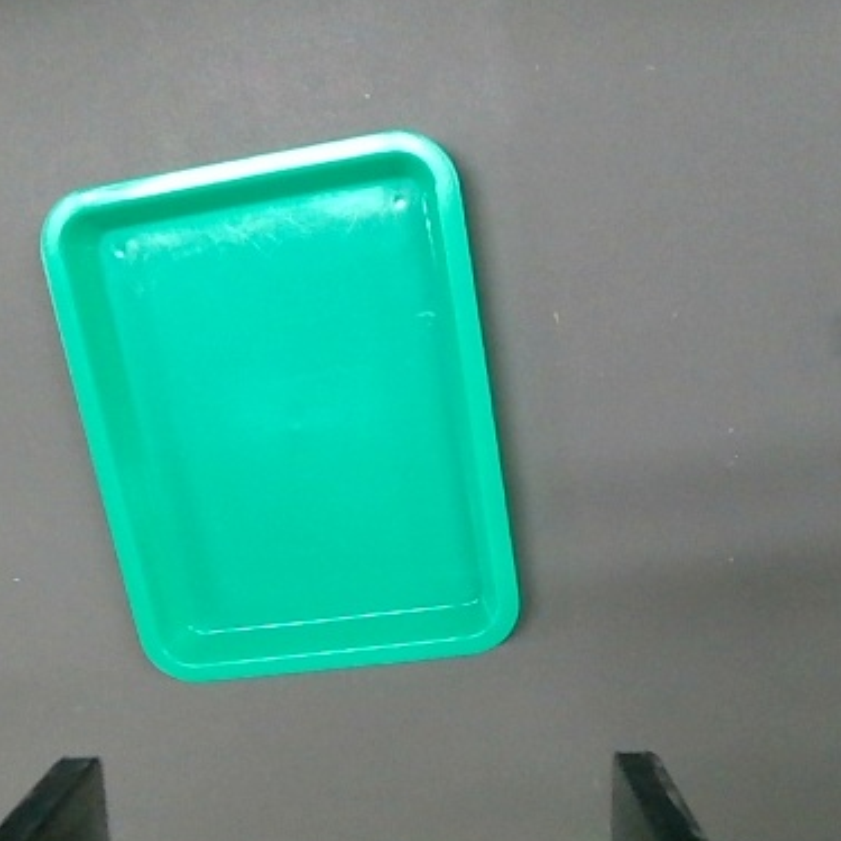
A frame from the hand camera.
Question: In the direction the gripper is pointing, how far off is the empty green tray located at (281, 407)? Report lengths in m. Number only.
Answer: 0.426

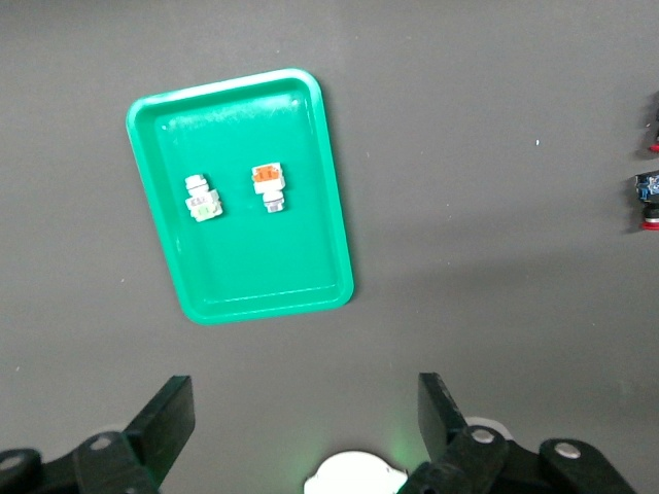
Question: In the direction the gripper is pointing, how far off is the green tray located at (298, 227)? Report lengths in m. Number only.
Answer: 0.429

